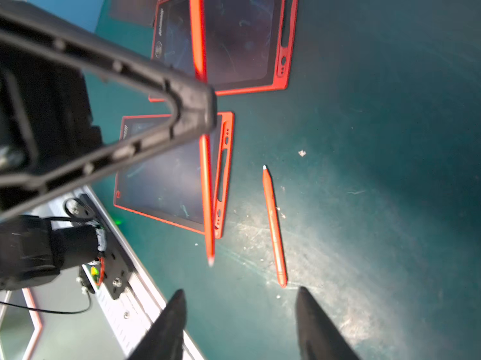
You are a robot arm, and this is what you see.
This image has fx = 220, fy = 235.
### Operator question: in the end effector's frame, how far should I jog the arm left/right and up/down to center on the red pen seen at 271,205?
right 36 mm and down 37 mm

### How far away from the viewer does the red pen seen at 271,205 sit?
about 230 mm

